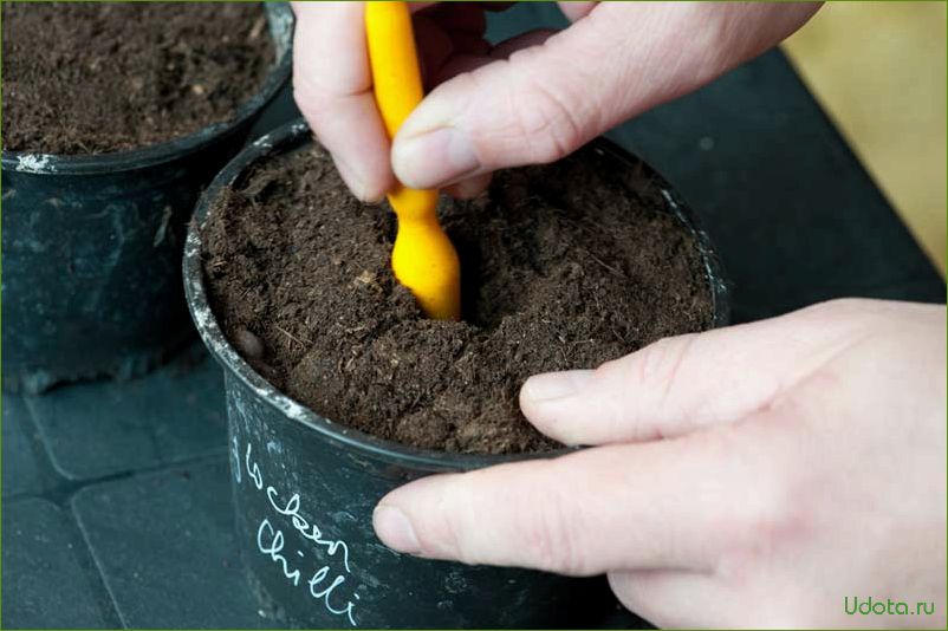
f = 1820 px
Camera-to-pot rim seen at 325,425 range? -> 37.4 cm
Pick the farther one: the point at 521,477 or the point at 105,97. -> the point at 105,97
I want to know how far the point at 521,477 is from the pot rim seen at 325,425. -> 4.6 cm
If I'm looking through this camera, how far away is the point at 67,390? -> 50.3 cm
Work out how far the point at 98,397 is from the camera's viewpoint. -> 50.1 cm
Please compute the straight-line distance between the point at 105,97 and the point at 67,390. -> 8.3 cm
